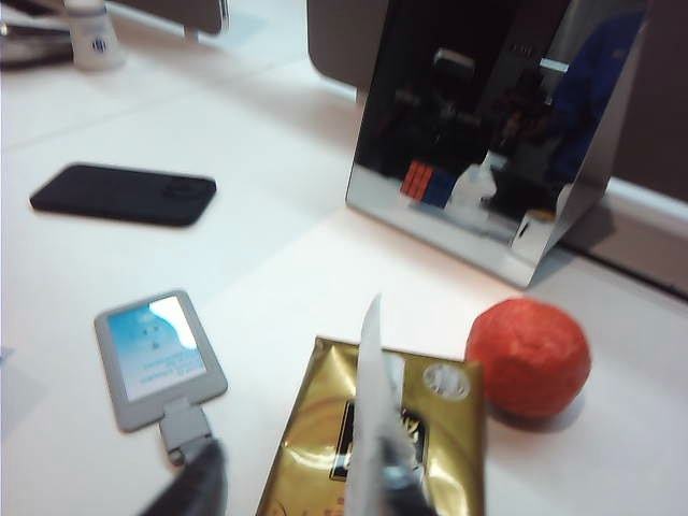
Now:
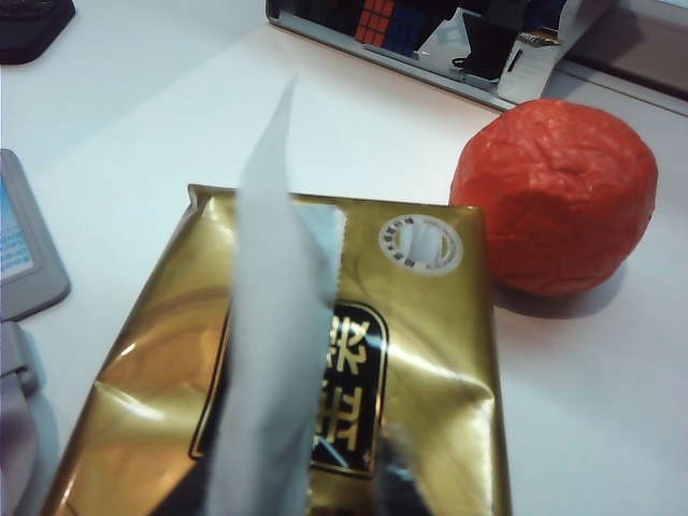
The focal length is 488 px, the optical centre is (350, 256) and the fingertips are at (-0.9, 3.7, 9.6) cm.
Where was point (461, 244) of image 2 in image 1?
[469, 384]
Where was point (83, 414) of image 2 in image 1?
[276, 458]
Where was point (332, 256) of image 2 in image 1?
[398, 384]
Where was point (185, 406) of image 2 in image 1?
[327, 455]
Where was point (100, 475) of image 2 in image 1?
[290, 488]
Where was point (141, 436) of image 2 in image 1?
[307, 469]
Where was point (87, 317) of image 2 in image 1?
[239, 405]
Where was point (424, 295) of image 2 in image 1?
[447, 410]
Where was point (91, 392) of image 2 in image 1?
[279, 448]
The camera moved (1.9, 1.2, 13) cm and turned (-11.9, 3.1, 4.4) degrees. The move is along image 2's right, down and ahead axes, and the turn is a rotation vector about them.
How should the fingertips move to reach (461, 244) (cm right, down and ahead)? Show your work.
Match in image 1: (469, 384)
Lens distortion: small
Corrected for the turn = (469, 384) rotated by (11.9, -3.1, -4.4) degrees = (443, 271)
Parallax in y = 271 - 244 = 27 px
Pixels from centre = 271 - 256 = 15 px
Depth = (focal length * move down - pixels from centre * move ahead) / parallax = (488 * 1.2 - 15 * 13) / 27 = (585.6 - 195) / 27 = 390.6 / 27 = 14.5 cm
Right of the camera = (x - centre x) * depth / focal length = (461 - 350) * 14.5 / 488 = 3.3 cm
Down from the camera = (y - centre y) * depth / focal length = (244 - 256) * 14.5 / 488 = -0.4 cm
From the fingertips = (right, down, depth) - fingertips = (3.3, -0.4, 14.5) - (-0.9, 3.7, 9.6) = (4.2, -4.1, 4.9) cm
Between the fingers? no
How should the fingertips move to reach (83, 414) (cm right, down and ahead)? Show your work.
Match in image 1: (276, 458)
Lens distortion: small
Corrected for the turn = (276, 458) rotated by (11.9, -3.1, -4.4) degrees = (265, 354)
Parallax in x = 265 - 83 = 182 px
Pixels from centre = 265 - 350 = -85 px
Depth = (focal length * move right - pixels from centre * move ahead) / parallax = (488 * 1.9 - (-85) * 13) / 182 = (927.2 - (-1105)) / 182 = 2032.2 / 182 = 11.2 cm
Right of the camera = (x - centre x) * depth / focal length = (83 - 350) * 11.2 / 488 = -6.1 cm
Down from the camera = (y - centre y) * depth / focal length = (414 - 256) * 11.2 / 488 = 3.6 cm
From the fingertips = (right, down, depth) - fingertips = (-6.1, 3.6, 11.2) - (-0.9, 3.7, 9.6) = (-5.2, -0.1, 1.6) cm
Between the fingers? no
